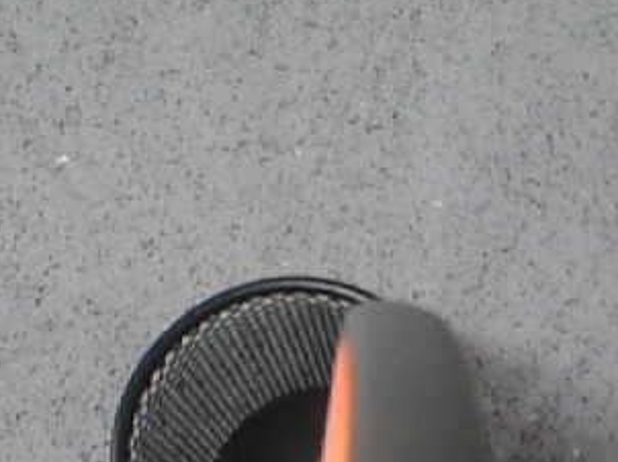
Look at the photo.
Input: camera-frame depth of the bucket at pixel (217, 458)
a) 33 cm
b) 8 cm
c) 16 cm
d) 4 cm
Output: a
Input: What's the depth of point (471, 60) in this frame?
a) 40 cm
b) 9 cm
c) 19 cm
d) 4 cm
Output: a
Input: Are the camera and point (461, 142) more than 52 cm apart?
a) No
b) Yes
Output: a
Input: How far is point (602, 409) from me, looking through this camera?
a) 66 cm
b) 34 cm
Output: b
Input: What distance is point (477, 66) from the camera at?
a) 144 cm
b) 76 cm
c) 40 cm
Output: c
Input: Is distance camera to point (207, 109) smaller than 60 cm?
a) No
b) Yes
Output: b
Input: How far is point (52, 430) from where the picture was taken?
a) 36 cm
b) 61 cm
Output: a
